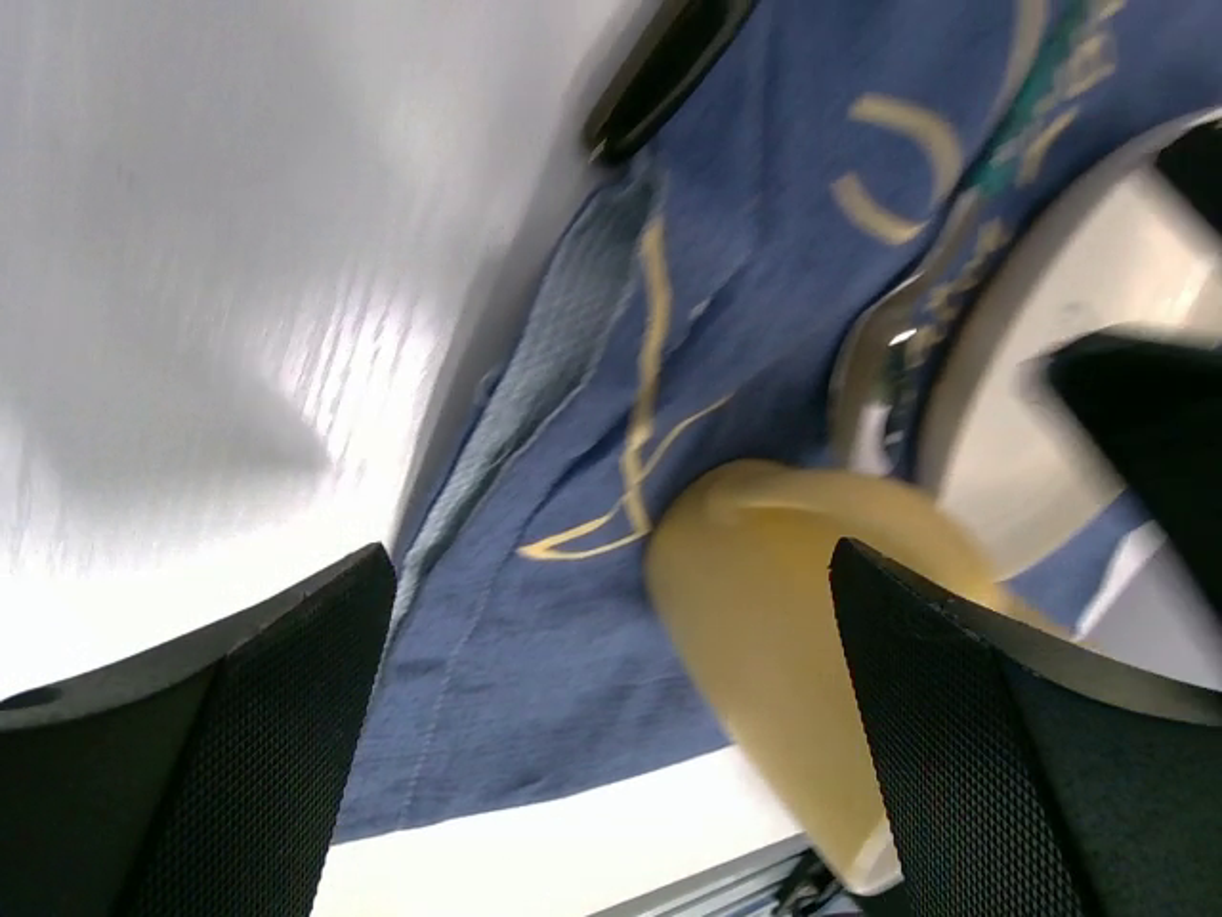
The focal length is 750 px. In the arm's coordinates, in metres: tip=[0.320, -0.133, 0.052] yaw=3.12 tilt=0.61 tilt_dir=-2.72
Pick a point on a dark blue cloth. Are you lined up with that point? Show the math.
Dark blue cloth: at (804, 176)
Where the gripper would land, going straight down: (543, 481)
Offset right in the image ≈ 0.066 m
Offset up in the image ≈ 0.057 m
Image right, in the arm's axes = (cos(yaw), sin(yaw)) = (cos(3.12), sin(3.12)) = (-1.000, 0.022)
Image up, in the arm's axes = (-sin(yaw), cos(yaw)) = (-0.022, -1.000)
Move = offset right × image right + offset up × image up = 0.066 × (-1.000, 0.022) + 0.057 × (-0.022, -1.000) = (-0.067, -0.056) m
Target = tip + move = (0.320, -0.133) + (-0.067, -0.056) = (0.253, -0.189) m
Length of the move = √((-0.067)² + (-0.056)²) = 0.087 m
Lined up (within 0.02 m)? 0.087 ≥ 0.02, so no
